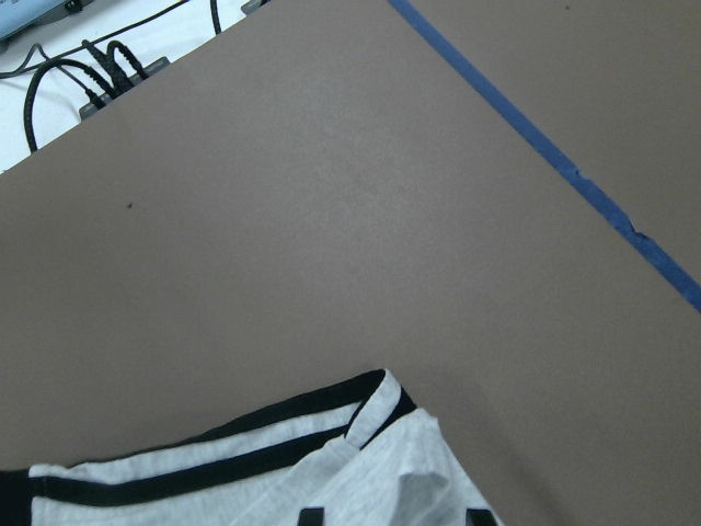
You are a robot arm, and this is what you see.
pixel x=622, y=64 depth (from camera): 29.7cm.
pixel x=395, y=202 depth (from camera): 28.7cm.
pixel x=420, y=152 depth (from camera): 29.5cm.
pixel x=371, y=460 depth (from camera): 19.6cm.
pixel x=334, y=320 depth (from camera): 26.8cm.
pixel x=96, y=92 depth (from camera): 43.9cm.
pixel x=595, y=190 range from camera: 27.2cm.
